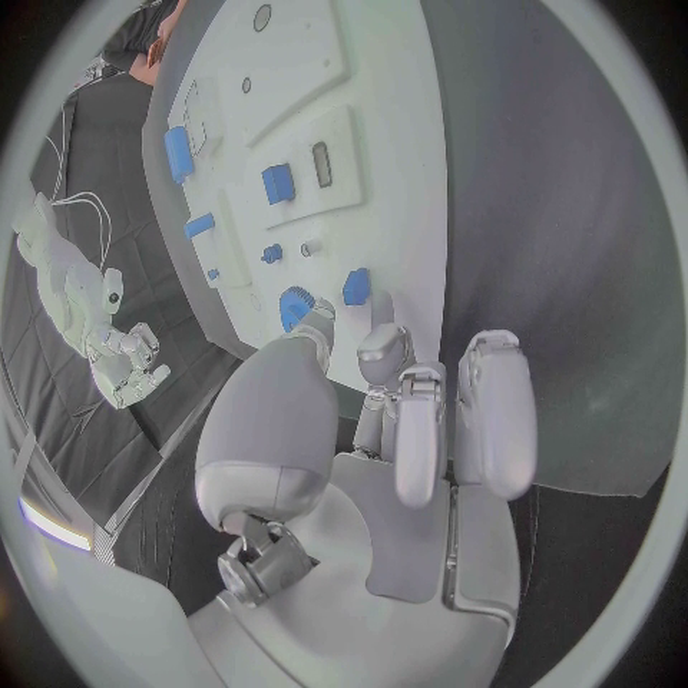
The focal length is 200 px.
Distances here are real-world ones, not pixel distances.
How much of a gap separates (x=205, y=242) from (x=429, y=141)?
31.3 cm

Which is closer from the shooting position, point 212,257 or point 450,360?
point 450,360

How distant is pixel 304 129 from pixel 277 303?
0.551 ft

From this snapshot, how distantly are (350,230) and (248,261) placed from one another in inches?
6.27

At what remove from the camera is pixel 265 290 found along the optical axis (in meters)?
0.237

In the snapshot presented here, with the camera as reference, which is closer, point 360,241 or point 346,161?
point 346,161

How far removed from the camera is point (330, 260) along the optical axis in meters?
0.159

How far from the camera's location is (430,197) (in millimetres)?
94

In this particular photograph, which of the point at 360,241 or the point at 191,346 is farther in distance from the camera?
the point at 191,346

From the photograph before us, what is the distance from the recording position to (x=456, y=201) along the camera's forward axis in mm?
92

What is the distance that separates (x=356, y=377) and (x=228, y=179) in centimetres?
23.6

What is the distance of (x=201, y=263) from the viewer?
0.283 meters

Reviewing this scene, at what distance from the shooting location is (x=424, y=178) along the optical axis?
0.295 feet

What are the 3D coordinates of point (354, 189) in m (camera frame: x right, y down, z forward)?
(0.004, -0.078, 0.108)

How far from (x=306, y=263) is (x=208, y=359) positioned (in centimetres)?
141.0

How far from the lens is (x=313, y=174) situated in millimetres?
115

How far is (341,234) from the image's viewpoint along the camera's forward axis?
13.9cm

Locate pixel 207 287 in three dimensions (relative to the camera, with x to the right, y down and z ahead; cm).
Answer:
(-32.8, -10.9, 37.9)

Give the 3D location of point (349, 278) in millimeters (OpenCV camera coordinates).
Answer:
(1, -39, 138)

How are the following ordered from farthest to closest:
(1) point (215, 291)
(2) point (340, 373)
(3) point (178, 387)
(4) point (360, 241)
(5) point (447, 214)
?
(3) point (178, 387) > (1) point (215, 291) > (2) point (340, 373) > (4) point (360, 241) > (5) point (447, 214)

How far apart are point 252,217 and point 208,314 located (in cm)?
43.0

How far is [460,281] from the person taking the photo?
11.5cm

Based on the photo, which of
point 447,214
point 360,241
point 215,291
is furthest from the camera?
point 215,291
